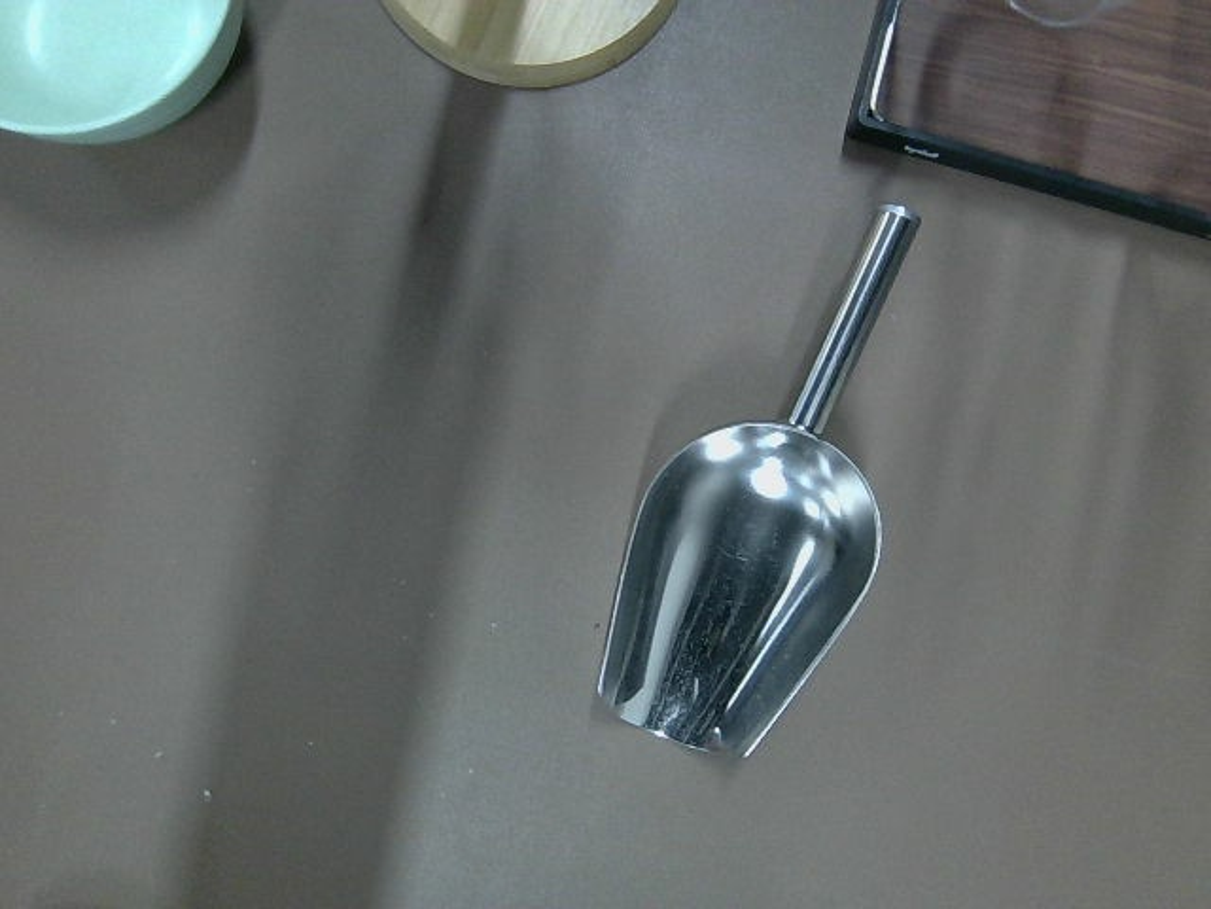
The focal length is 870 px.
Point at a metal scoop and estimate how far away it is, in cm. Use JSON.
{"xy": [754, 538], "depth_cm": 36.2}
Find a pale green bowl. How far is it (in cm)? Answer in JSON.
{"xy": [95, 71], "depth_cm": 36.9}
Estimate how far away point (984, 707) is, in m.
0.391
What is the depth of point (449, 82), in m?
0.386
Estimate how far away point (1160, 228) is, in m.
0.399
